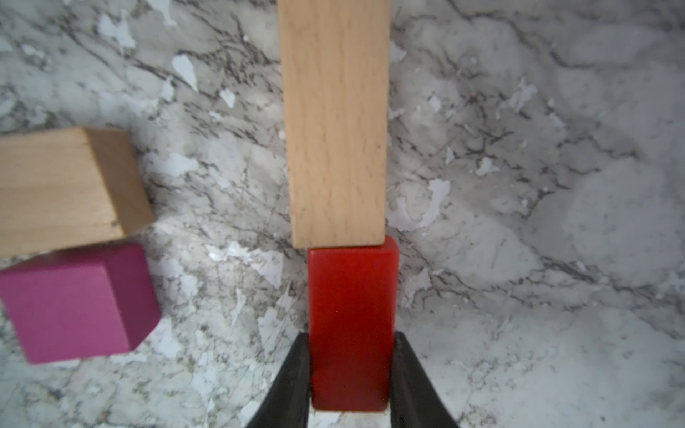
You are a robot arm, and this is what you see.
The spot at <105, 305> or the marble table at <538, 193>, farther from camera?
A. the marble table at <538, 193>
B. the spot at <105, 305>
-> A.
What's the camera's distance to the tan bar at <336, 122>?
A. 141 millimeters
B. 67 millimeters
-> B.
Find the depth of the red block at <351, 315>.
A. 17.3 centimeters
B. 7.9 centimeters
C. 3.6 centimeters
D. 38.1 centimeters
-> B.
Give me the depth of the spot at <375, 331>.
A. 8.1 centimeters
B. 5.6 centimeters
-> A.
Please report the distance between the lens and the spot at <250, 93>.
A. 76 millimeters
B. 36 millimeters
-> A.
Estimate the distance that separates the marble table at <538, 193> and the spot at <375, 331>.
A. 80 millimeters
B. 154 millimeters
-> A.
